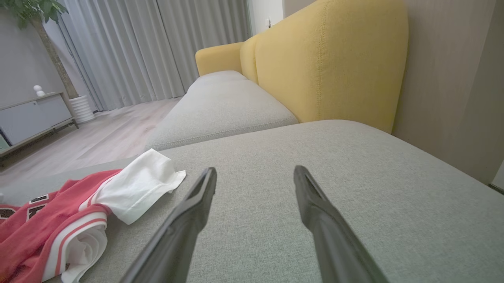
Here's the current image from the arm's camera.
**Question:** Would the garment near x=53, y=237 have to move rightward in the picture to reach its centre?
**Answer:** yes

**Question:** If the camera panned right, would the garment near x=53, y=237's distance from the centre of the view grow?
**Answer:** yes

